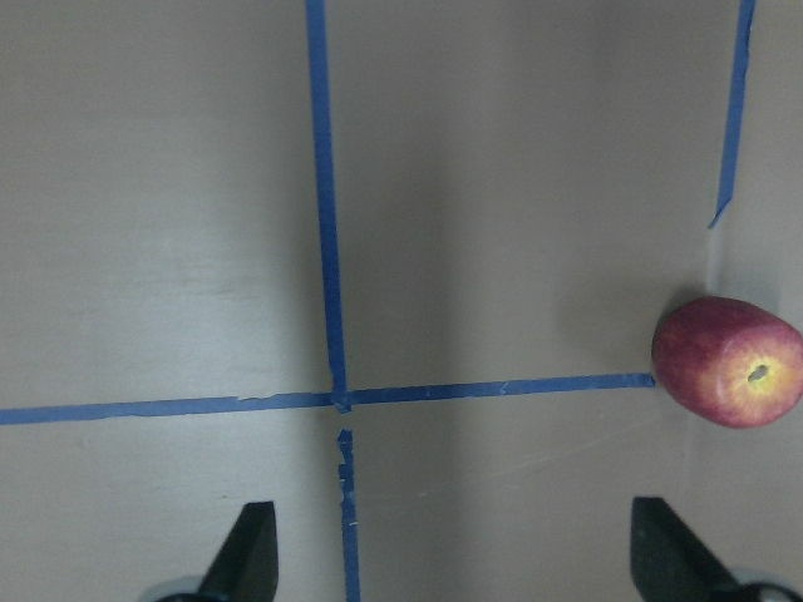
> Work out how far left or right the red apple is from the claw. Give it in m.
right: 0.162 m
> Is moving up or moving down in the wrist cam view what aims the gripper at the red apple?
up
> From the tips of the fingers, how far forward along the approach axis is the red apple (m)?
approx. 0.161 m
